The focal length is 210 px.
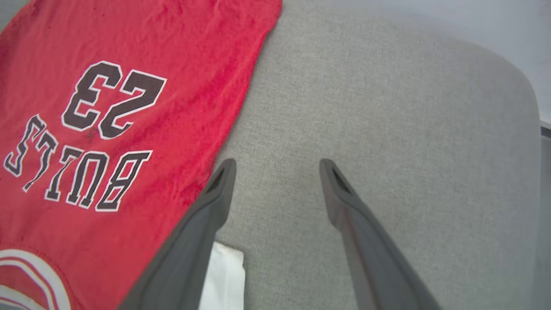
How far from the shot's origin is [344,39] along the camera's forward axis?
0.834 ft

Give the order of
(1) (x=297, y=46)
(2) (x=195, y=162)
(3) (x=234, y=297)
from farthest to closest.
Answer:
(1) (x=297, y=46)
(2) (x=195, y=162)
(3) (x=234, y=297)

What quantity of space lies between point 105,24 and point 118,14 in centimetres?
2.0

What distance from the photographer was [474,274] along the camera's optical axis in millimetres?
204

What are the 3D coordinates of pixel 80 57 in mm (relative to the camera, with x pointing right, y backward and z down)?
(-228, -235, -112)

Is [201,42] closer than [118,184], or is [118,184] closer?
[118,184]

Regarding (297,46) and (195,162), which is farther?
(297,46)

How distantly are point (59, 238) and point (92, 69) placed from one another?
0.604 feet

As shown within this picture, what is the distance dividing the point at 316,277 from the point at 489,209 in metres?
0.20

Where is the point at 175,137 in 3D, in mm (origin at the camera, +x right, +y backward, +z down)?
(-103, -215, -16)

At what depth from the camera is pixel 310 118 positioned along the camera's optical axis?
0.739 ft

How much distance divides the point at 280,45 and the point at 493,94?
0.900 feet

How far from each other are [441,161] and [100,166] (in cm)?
35.8

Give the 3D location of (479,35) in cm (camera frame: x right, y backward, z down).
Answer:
(39.6, -38.7, -22.9)

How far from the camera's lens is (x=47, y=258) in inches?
7.72

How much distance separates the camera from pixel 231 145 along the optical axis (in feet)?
0.71

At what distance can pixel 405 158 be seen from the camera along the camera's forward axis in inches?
8.74

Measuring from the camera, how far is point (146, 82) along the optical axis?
228 mm

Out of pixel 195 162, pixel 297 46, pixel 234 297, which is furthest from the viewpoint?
pixel 297 46

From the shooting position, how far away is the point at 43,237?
0.657 feet

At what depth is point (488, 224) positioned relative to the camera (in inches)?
8.49

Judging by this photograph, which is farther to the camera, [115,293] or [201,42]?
[201,42]

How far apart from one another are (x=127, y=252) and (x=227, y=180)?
178 mm
